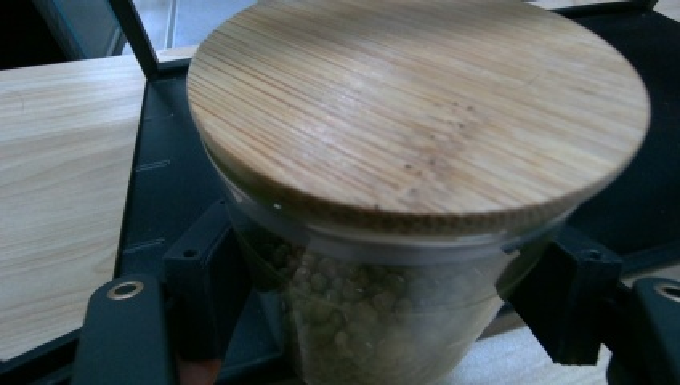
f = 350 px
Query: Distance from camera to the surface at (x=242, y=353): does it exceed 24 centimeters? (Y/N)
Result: N
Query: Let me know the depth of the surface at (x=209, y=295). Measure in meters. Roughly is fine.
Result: 0.06 meters or so.
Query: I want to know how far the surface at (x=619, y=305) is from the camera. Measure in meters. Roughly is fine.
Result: 0.06 meters, roughly.
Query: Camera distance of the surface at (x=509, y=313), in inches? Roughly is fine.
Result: 5 inches, roughly.
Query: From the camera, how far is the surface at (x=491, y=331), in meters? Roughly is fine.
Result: Roughly 0.13 meters from the viewpoint.
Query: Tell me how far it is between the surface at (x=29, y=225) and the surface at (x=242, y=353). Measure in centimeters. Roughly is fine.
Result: That's roughly 13 centimeters.
